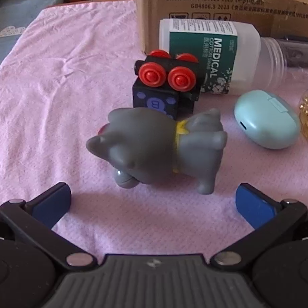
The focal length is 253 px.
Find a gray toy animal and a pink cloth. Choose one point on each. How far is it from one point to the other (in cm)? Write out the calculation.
Gray toy animal: at (160, 149), depth ≈ 13.3 cm
Pink cloth: at (38, 101), depth ≈ 22.3 cm
Offset across the image ≈ 11.9 cm
Depth offset = 22.3 − 13.3 = 9.0 cm
Total distance = √(offset across the image² + depth offset²) = √(11.9² + 9.0²) = 14.9 cm
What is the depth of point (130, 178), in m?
0.142
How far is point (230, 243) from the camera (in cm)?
13.0
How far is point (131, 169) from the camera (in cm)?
13.0
